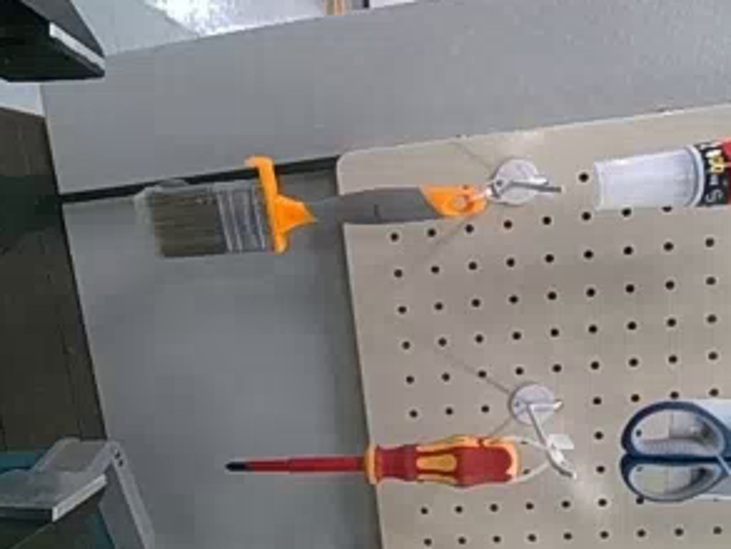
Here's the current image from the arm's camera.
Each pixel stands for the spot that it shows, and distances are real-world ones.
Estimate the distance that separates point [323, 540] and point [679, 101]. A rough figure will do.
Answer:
approx. 482mm
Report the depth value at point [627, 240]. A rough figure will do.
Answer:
approx. 402mm
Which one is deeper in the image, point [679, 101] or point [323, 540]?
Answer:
point [323, 540]
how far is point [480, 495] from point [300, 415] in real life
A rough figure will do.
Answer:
approx. 169mm
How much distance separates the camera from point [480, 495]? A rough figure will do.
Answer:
approx. 446mm
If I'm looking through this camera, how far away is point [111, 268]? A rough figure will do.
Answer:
approx. 492mm
